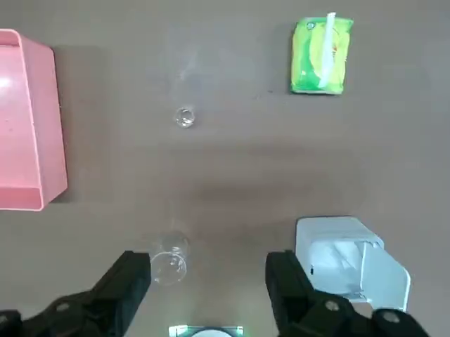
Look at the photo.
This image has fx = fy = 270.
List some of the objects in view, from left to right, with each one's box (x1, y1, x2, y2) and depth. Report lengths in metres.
- pink plastic bin: [0, 29, 67, 211]; 0.605 m
- clear glass cup: [150, 231, 189, 286]; 0.666 m
- green and white object: [291, 13, 353, 95]; 0.478 m
- green and white object: [295, 216, 411, 311]; 0.628 m

